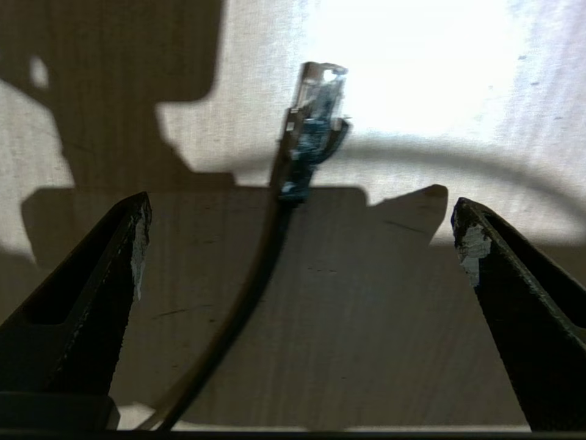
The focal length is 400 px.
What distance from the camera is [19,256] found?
146mm

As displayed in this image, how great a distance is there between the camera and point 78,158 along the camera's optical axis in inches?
5.14

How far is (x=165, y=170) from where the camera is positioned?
0.437 feet

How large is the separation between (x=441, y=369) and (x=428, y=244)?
0.208 ft

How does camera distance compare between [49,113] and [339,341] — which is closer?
[49,113]

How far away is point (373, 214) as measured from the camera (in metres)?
0.143

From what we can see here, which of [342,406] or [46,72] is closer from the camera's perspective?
[46,72]

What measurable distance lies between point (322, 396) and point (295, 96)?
133 mm

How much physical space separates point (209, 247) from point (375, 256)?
0.204 feet

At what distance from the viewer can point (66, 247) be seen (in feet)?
0.475

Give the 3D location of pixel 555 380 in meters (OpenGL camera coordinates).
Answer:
(0.052, -0.032, -0.081)

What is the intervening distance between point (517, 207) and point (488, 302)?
5.4 centimetres

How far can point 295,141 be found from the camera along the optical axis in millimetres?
126

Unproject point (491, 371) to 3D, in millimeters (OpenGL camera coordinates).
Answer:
(85, -65, -175)

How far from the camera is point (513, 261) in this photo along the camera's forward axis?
0.094 metres

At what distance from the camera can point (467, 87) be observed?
0.126 metres

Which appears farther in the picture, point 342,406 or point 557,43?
point 342,406

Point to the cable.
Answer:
(250,287)
